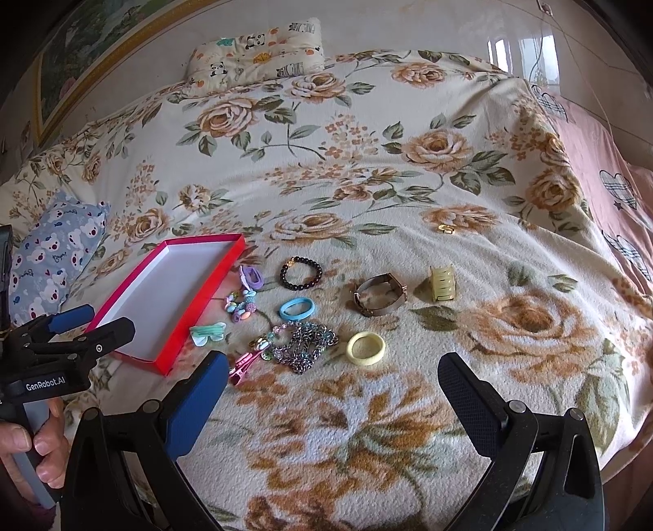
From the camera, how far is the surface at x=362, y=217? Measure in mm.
From the lens, the surface at x=362, y=217 is about 442 mm away.
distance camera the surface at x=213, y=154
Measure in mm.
From where the picture was taken, the surface at x=213, y=154 is about 572 mm away.
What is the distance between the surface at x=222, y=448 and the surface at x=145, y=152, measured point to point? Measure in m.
The surface at x=222, y=448 and the surface at x=145, y=152 are 0.801 m apart.
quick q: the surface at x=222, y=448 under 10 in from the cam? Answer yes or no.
Yes
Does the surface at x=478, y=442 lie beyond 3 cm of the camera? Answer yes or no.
Yes
